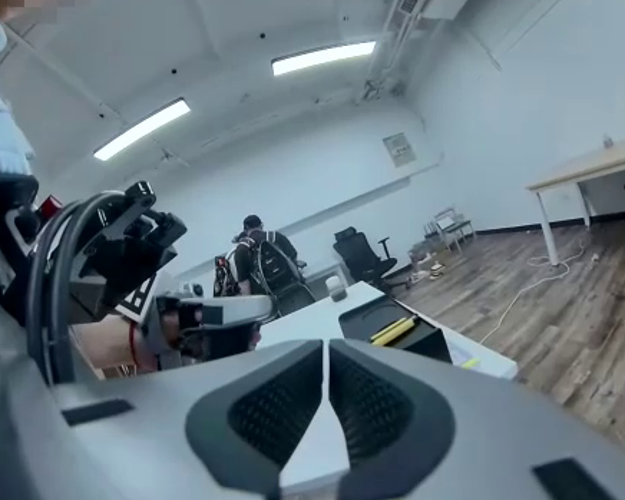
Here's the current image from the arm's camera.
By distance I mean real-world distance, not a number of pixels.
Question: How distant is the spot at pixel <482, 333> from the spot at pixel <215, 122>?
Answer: 3.91m

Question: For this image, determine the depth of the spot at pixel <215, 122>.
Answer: 2.76m

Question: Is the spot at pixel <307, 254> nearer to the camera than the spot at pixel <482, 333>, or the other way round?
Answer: The spot at pixel <482, 333>

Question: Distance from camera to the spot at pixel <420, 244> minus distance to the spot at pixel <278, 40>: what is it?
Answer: 1.38m

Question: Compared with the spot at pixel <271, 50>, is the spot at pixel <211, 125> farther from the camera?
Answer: Yes

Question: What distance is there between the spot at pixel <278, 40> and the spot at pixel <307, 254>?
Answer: 2.87m

